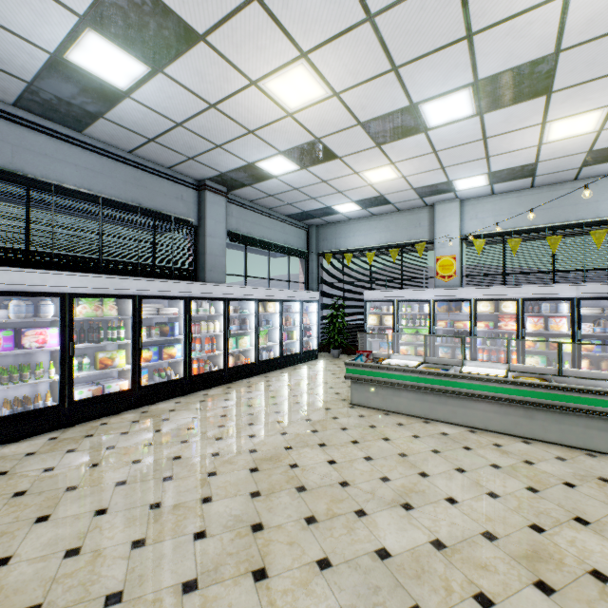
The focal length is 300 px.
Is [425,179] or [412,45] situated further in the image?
[425,179]

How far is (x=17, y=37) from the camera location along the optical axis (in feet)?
11.9

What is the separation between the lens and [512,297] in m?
7.55

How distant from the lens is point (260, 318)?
8.99 metres

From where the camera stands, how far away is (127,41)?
3.69 m

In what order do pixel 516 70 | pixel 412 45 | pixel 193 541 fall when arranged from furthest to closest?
1. pixel 516 70
2. pixel 412 45
3. pixel 193 541

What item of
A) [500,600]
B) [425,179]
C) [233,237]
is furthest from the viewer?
[233,237]

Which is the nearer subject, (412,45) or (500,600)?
(500,600)

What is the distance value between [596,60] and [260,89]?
4.49m

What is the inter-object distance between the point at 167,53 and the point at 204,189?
3860mm

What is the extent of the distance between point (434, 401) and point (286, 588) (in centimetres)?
356

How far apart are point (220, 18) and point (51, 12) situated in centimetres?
183

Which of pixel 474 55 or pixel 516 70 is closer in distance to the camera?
pixel 474 55

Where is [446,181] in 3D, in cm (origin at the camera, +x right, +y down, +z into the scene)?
(369, -315, 784)

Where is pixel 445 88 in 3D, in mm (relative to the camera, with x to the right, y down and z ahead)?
(2085, -3180, 4492)

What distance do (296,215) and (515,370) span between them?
320 inches

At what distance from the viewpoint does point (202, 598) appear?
186 cm

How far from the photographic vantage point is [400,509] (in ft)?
8.78

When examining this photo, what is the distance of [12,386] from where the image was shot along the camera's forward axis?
4.04 meters

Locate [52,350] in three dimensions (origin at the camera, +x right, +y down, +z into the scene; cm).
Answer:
(-363, 66, 439)

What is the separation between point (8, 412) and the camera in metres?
4.02

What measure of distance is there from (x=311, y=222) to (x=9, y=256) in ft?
28.8

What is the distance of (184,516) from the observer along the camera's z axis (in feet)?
8.51
